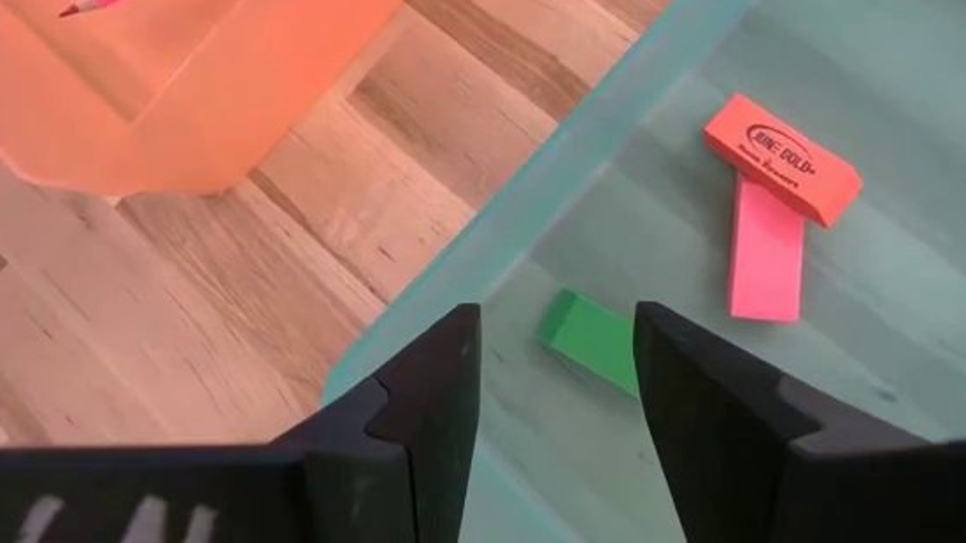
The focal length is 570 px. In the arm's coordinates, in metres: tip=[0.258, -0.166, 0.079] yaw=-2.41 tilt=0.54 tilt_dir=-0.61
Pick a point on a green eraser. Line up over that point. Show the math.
Green eraser: at (582, 331)
Spot straight below the gripper: (575, 324)
Error right in the picture ≈ 0.003 m
Error up in the picture ≈ -0.003 m
Picture right, in the arm's axes = (cos(yaw), sin(yaw)) = (cos(-2.41), sin(-2.41)) = (-0.744, -0.668)
Picture up, in the arm's axes = (-sin(yaw), cos(yaw)) = (0.668, -0.744)
Move = error right × picture right + error up × picture up = 0.003 × (-0.744, -0.668) + (-0.003) × (0.668, -0.744) = (-0.004, 0.000) m
New position = tip + move = (0.258, -0.166) + (-0.004, 0.000) = (0.254, -0.166) m
Distance to move = √((-0.004)² + 0.000²) = 0.004 m
Lined up before the move (within 0.02 m)? 0.004 < 0.02, so yes
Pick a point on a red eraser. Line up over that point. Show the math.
Red eraser: at (786, 163)
Spot straight below the gripper: (575, 324)
Error right in the picture ≈ 0.068 m
Error up in the picture ≈ 0.050 m
Picture right, in the arm's axes = (cos(yaw), sin(yaw)) = (cos(-2.41), sin(-2.41)) = (-0.744, -0.668)
Picture up, in the arm's axes = (-sin(yaw), cos(yaw)) = (0.668, -0.744)
Move = error right × picture right + error up × picture up = 0.068 × (-0.744, -0.668) + 0.050 × (0.668, -0.744) = (-0.017, -0.083) m
New position = tip + move = (0.258, -0.166) + (-0.017, -0.083) = (0.241, -0.249) m
Distance to move = √((-0.017)² + (-0.083)²) = 0.085 m
Lined up before the move (within 0.02 m)? 0.085 ≥ 0.02, so no
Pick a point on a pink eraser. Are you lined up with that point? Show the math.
Pink eraser: at (767, 261)
Spot straight below the gripper: (575, 324)
Error right in the picture ≈ 0.062 m
Error up in the picture ≈ 0.020 m
Picture right, in the arm's axes = (cos(yaw), sin(yaw)) = (cos(-2.41), sin(-2.41)) = (-0.744, -0.668)
Picture up, in the arm's axes = (-sin(yaw), cos(yaw)) = (0.668, -0.744)
Move = error right × picture right + error up × picture up = 0.062 × (-0.744, -0.668) + 0.020 × (0.668, -0.744) = (-0.033, -0.056) m
New position = tip + move = (0.258, -0.166) + (-0.033, -0.056) = (0.225, -0.222) m
Distance to move = √((-0.033)² + (-0.056)²) = 0.065 m
Lined up (within 0.02 m)? 0.065 ≥ 0.02, so no
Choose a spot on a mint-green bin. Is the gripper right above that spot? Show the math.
Mint-green bin: at (856, 16)
Spot straight below the gripper: (575, 324)
Error right in the picture ≈ 0.100 m
Error up in the picture ≈ 0.107 m
Picture right, in the arm's axes = (cos(yaw), sin(yaw)) = (cos(-2.41), sin(-2.41)) = (-0.744, -0.668)
Picture up, in the arm's axes = (-sin(yaw), cos(yaw)) = (0.668, -0.744)
Move = error right × picture right + error up × picture up = 0.100 × (-0.744, -0.668) + 0.107 × (0.668, -0.744) = (-0.003, -0.146) m
New position = tip + move = (0.258, -0.166) + (-0.003, -0.146) = (0.255, -0.312) m
Distance to move = √((-0.003)² + (-0.146)²) = 0.146 m
Lined up (within 0.02 m)? 0.146 ≥ 0.02, so no
